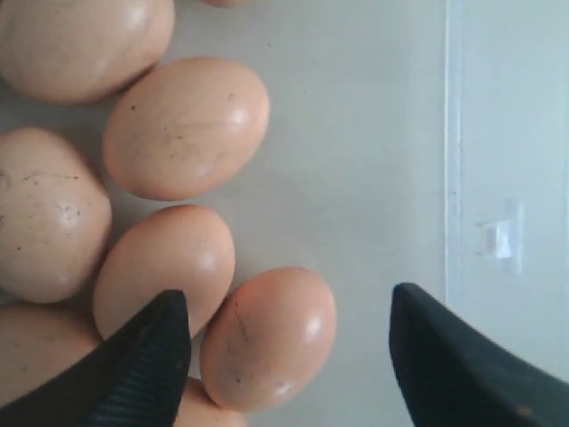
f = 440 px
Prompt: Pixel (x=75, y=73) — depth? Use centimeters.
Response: 13.2 cm.

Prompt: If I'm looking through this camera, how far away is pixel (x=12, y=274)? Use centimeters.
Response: 13.7 cm.

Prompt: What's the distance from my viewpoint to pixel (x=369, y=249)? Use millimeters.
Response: 197 mm.

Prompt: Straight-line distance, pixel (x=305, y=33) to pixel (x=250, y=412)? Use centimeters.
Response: 14.5 cm.

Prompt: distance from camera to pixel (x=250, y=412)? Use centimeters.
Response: 16.2 cm.

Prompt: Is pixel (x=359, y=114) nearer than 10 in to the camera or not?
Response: Yes.

